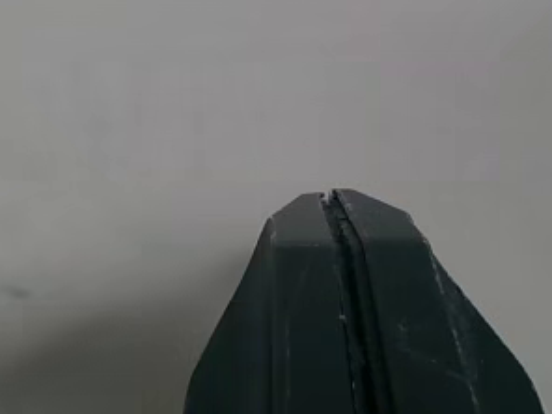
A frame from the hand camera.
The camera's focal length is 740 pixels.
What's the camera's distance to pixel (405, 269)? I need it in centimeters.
approximately 7.2 cm

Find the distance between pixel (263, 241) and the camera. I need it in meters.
approximately 0.080 m

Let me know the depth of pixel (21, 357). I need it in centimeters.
approximately 11.0 cm

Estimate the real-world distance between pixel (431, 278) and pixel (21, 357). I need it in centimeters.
approximately 6.7 cm

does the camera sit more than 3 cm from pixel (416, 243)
yes

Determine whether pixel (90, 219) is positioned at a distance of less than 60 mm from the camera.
no

